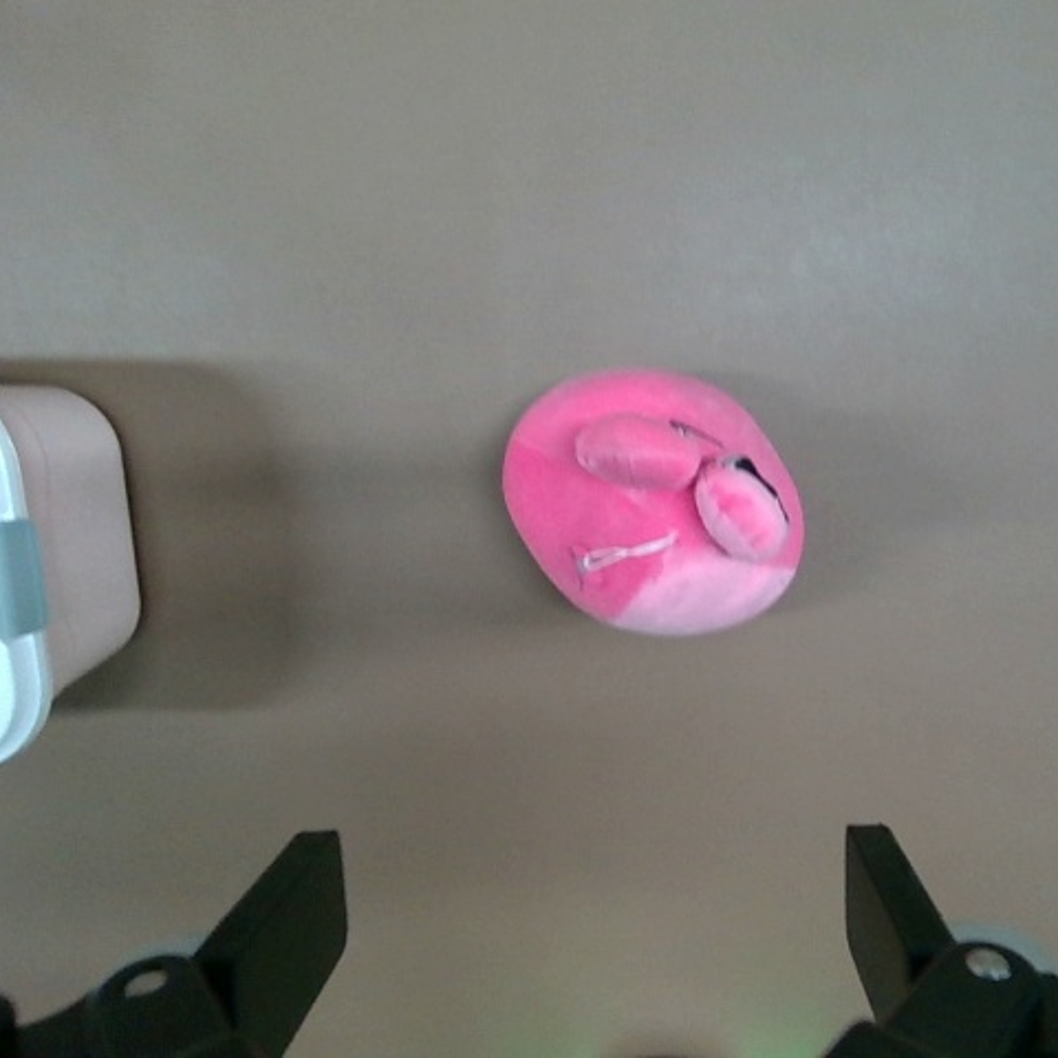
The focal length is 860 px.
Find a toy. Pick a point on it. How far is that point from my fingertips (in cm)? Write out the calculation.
Where the fingertips would meet: pixel (595, 843), depth ≈ 16.4 cm
Toy: pixel (651, 503), depth ≈ 42.8 cm
Forward = object depth - fingertip depth = 42.8 - 16.4 = 26.4 cm
Right of the fingertips ≈ 1.1 cm
Down from the fingertips ≈ -7.4 cm
Distance = √(forward² + right² + down²) = √(26.4² + 1.1² + (-7.4)²) = 27.4 cm
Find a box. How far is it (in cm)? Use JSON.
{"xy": [29, 574], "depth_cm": 41.5}
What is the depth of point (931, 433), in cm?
56.5
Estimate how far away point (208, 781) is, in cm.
64.5
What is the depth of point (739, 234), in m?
0.541
